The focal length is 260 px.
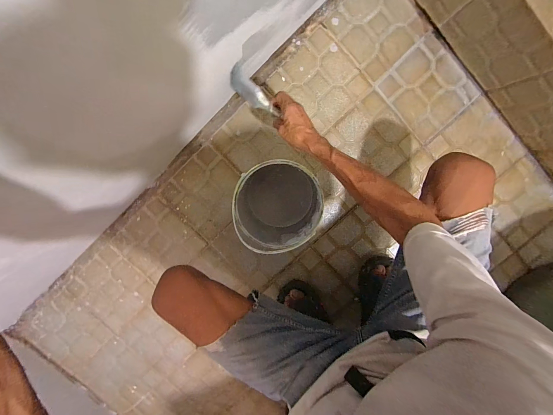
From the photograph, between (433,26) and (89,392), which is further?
(89,392)

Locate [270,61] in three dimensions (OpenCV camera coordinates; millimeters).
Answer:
(-15, -367, 660)

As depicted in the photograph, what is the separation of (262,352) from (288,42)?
0.702 meters

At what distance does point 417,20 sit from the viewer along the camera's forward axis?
0.640 m

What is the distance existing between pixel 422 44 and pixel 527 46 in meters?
0.216

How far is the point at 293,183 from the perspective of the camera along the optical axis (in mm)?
651

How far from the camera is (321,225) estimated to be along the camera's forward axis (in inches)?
28.46

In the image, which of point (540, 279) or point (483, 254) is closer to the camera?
point (483, 254)

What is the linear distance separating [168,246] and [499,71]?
3.038 ft

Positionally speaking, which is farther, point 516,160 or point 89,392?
point 89,392

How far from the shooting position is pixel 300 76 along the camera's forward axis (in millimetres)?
661

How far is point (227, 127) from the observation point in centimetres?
68.5

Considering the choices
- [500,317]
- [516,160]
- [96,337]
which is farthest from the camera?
[96,337]

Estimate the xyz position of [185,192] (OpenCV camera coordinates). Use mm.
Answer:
(-250, -40, 718)

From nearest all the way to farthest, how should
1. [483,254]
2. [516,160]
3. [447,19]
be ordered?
1. [483,254]
2. [447,19]
3. [516,160]

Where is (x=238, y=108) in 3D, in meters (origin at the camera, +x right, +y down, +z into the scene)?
(-0.098, -0.254, 0.672)

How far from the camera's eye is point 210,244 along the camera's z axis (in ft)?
2.418

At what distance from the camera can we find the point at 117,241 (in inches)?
29.14

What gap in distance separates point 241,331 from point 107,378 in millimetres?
647

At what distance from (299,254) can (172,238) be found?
0.360 meters

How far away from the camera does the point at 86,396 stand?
32.33 inches

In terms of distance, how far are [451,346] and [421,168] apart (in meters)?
0.563

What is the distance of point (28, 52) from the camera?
0.220m
